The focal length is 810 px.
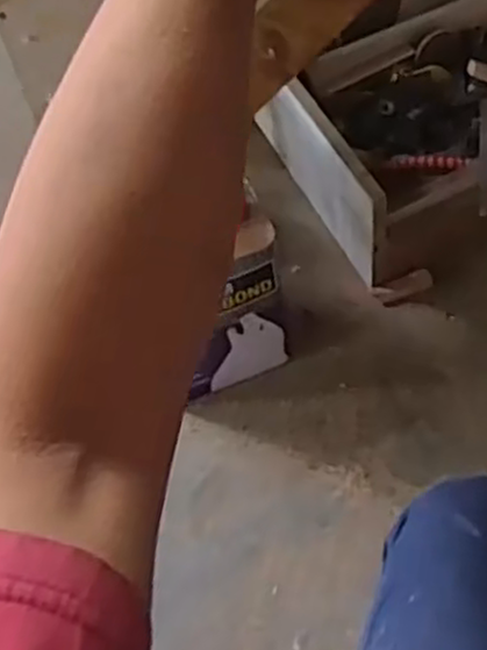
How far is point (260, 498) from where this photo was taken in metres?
0.94

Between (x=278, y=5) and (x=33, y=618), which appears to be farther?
(x=278, y=5)

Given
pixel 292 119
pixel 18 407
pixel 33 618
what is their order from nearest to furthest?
pixel 33 618 → pixel 18 407 → pixel 292 119

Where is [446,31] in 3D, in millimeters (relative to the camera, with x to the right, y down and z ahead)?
(315, -453, 1184)

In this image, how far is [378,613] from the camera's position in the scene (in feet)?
2.15

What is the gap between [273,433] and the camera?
0.97 meters

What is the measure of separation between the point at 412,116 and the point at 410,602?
68.3 cm

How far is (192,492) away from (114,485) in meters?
0.68

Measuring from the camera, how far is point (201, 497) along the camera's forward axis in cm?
94.0

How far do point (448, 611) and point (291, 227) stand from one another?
1.915ft

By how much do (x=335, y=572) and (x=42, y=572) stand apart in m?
0.69

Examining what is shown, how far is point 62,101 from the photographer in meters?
0.28

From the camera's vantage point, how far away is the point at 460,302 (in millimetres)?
1025

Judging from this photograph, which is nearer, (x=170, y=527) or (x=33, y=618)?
(x=33, y=618)

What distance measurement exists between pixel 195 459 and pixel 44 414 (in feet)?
2.29

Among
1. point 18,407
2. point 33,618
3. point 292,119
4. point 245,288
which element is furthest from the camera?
point 292,119

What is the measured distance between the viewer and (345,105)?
3.732 ft

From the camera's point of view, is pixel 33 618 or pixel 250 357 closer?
pixel 33 618

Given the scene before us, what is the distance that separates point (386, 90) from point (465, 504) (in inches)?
26.19

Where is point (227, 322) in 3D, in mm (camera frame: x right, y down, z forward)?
(-16, -5, 897)

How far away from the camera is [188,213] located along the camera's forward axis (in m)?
0.28

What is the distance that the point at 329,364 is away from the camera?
100.8 centimetres

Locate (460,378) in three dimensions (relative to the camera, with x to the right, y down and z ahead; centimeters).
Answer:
(26.1, 6.4, 98.1)
